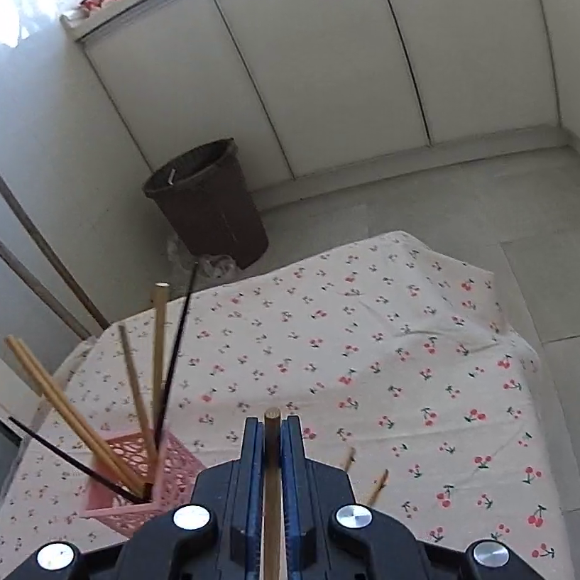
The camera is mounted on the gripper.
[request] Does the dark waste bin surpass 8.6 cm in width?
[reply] Yes.
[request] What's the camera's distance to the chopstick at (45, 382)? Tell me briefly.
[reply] 32.4 cm.
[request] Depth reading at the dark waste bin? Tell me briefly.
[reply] 96.6 cm.
